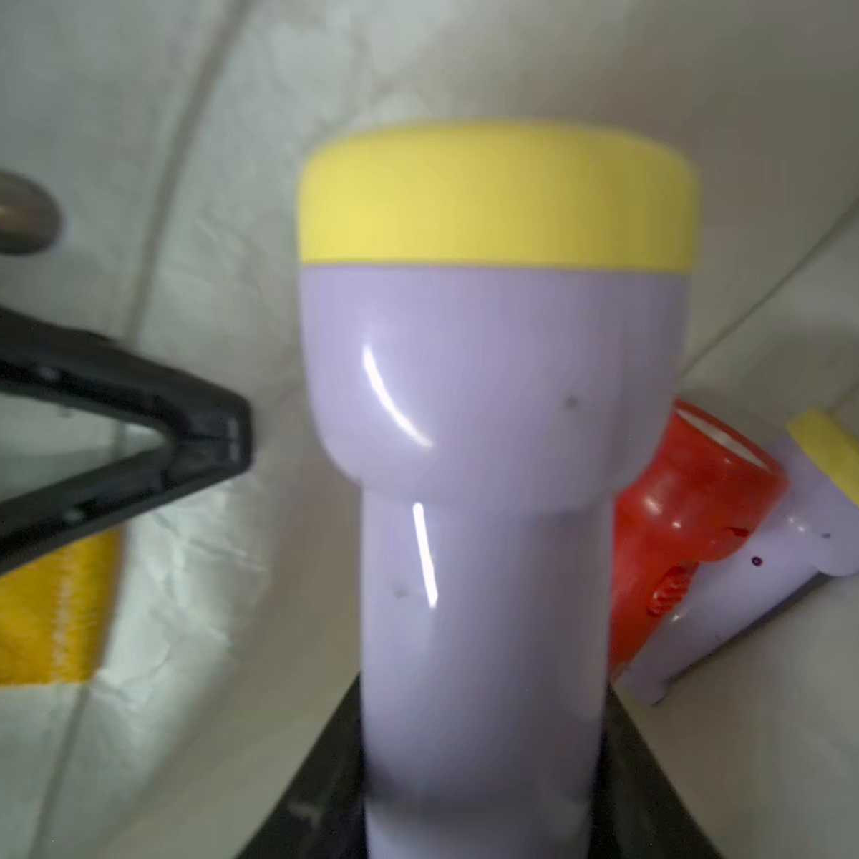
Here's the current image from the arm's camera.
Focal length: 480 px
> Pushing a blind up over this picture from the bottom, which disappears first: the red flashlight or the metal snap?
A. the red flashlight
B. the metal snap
A. the red flashlight
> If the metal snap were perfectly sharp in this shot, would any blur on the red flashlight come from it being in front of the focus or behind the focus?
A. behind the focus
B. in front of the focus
A. behind the focus
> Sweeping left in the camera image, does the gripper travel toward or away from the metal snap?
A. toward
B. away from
A. toward
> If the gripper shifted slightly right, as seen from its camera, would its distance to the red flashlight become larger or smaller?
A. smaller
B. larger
A. smaller
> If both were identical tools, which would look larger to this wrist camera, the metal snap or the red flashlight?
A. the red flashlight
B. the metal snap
B. the metal snap
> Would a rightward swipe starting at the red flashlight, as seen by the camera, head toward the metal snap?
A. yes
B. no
B. no
